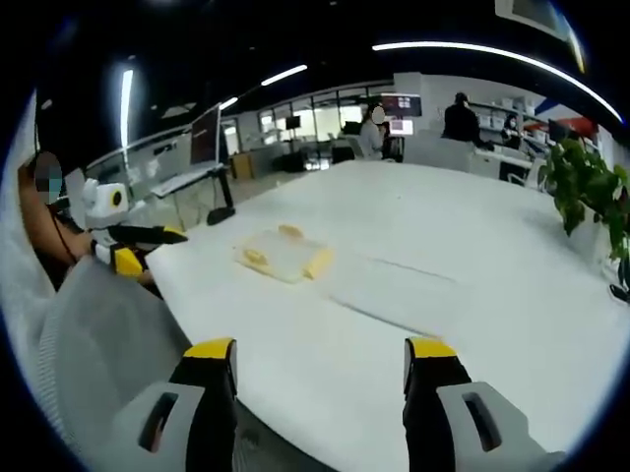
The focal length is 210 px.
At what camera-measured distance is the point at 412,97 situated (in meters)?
2.755

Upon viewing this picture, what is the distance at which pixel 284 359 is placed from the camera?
0.200m

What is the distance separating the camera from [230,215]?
611 mm

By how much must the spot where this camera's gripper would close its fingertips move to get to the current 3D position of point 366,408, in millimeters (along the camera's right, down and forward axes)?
(33, 96, 14)

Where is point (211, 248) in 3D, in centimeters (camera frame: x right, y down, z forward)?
(-25.2, 1.3, 44.6)

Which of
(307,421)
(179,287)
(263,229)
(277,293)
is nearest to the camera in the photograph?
(307,421)

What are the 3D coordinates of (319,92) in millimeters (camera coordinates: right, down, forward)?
(29, -3901, 4402)

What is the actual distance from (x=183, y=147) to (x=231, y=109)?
5.565 feet

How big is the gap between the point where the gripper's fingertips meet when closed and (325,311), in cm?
13.2

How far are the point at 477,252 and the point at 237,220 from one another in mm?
601

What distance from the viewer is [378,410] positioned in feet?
0.452

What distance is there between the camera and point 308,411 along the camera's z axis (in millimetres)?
146

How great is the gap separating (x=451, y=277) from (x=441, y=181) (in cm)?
62.9

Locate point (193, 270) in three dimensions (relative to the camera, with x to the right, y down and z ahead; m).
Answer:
(-0.255, 0.057, 0.370)

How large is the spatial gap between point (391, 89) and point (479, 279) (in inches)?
210.19

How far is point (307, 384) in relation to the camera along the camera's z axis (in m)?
0.172

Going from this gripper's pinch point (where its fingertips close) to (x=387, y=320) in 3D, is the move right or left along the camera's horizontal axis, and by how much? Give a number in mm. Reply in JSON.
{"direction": "right", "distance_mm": 72}

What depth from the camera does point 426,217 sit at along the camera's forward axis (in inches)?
17.64

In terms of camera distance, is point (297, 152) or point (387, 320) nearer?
point (387, 320)

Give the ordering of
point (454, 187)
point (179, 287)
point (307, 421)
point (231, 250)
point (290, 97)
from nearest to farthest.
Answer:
point (307, 421) → point (179, 287) → point (231, 250) → point (454, 187) → point (290, 97)

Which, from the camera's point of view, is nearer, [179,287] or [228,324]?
[228,324]

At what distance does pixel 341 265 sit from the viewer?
0.334m

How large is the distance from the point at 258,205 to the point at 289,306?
48.4 centimetres

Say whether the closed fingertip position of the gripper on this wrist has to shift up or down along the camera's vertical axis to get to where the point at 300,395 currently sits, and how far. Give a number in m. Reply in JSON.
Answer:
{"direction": "down", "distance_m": 0.092}

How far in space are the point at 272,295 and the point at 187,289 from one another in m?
0.172

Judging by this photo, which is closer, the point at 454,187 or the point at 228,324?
the point at 228,324

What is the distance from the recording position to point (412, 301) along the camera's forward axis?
24.7 centimetres
